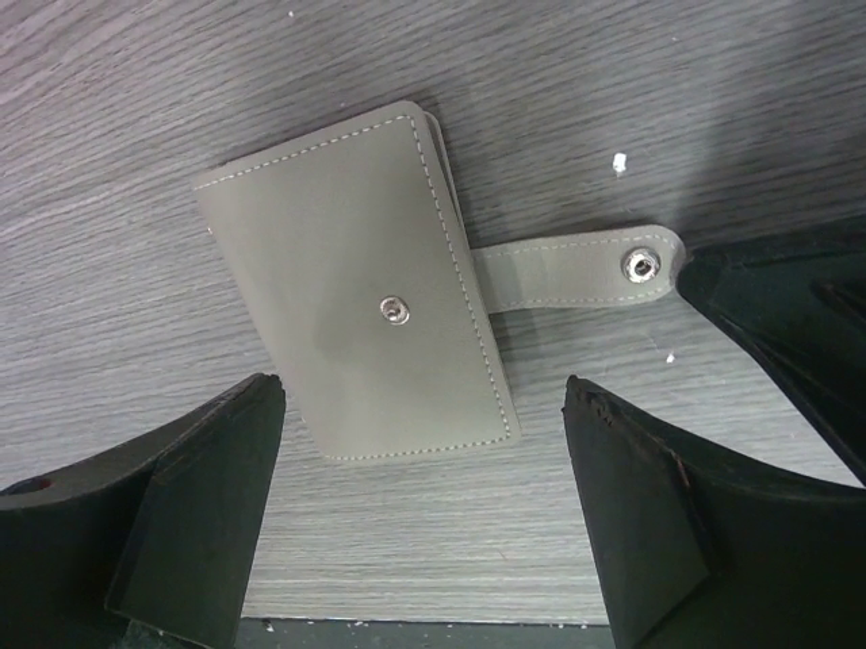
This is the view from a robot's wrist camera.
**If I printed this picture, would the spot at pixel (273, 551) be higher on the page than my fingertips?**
no

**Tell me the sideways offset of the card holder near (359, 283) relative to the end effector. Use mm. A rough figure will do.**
18 mm to the left

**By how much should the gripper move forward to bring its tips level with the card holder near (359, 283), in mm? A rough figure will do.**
24 mm

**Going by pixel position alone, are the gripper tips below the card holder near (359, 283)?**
yes

